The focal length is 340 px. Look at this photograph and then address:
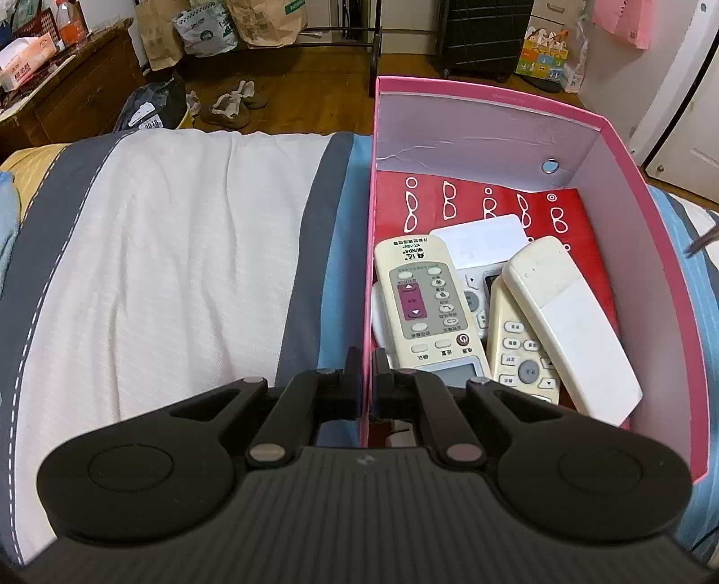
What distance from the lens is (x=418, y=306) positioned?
0.663 ft

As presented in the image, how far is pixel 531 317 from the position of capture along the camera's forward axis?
0.628ft

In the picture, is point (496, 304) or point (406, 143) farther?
point (406, 143)

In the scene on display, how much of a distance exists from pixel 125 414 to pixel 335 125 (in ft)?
3.321

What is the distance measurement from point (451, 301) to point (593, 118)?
0.204 metres

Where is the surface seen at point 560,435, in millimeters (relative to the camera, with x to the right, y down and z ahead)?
(43, 34, 58)

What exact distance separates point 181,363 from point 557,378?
266 mm

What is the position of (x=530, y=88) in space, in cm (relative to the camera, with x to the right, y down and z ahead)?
(76.4, -87.4, 122.4)

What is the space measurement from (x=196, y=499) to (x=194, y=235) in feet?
0.897

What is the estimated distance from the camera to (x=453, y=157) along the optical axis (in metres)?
0.272

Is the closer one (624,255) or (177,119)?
(624,255)

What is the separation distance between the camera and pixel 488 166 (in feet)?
0.911

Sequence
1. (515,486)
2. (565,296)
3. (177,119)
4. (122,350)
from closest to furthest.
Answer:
(515,486)
(565,296)
(122,350)
(177,119)

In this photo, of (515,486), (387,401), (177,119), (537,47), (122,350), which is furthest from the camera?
(537,47)

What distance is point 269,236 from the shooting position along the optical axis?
27.8 centimetres

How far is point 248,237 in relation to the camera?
27.7 centimetres

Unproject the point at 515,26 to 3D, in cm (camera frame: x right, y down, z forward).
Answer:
(60.7, -100.8, 95.2)

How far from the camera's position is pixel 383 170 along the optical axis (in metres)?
0.284

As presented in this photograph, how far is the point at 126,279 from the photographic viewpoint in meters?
0.251

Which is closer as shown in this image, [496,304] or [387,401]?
[387,401]

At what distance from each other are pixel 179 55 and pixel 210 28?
18.6 cm

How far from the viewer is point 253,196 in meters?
0.300

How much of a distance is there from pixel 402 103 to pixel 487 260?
0.136 meters
